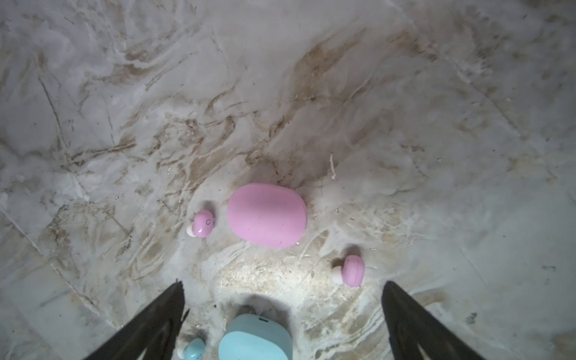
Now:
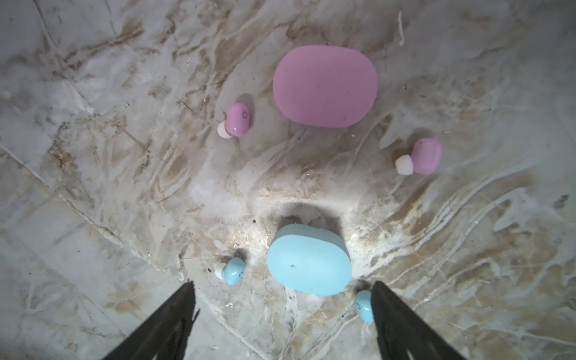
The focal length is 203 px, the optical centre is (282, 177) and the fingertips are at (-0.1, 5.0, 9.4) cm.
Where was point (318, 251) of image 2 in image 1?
[261, 350]
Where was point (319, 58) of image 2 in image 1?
[261, 196]
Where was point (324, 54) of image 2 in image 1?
[266, 192]
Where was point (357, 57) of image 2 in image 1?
[290, 198]
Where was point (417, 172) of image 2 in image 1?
[346, 284]
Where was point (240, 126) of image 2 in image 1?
[204, 230]
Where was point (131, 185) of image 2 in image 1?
[113, 262]
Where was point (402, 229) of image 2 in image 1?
[341, 328]
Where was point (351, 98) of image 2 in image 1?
[286, 228]
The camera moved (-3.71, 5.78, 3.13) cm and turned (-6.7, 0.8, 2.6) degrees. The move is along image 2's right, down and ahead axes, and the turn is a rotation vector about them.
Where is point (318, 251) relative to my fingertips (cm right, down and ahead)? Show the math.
Match in image 1: (261, 350)
Lens distortion: small, but non-square pixels can throw off triangulation
Estimated depth ≈ 13.6 cm
Right of the camera ≈ 2.4 cm
Down from the camera ≈ 4.7 cm
Offset = (right, down, depth) - fingertips = (2.4, 4.7, 13.6) - (-0.1, 5.0, 9.4) = (2.5, -0.3, 4.2) cm
Between the fingers? no
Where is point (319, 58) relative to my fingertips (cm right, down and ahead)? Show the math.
Match in image 1: (261, 196)
Lens distortion: small
Corrected for the turn = (261, 196) rotated by (6.7, -0.8, -2.6) degrees = (259, 173)
Parallax in y = 173 - 58 = 115 px
Pixels from centre = 173 - 177 = -4 px
Depth = (focal length · move down - pixels from centre · move ahead) / parallax = (203 · 5.78 - (-4) · 3.13) / 115 = (1173.34 - (-12.52)) / 115 = 1185.86 / 115 = 10.3 cm
Right of the camera ≈ 1.8 cm
Down from the camera ≈ -5.7 cm
Offset = (right, down, depth) - fingertips = (1.8, -5.7, 10.3) - (-0.1, 5.0, 9.4) = (1.9, -10.7, 0.9) cm
Between the fingers? no
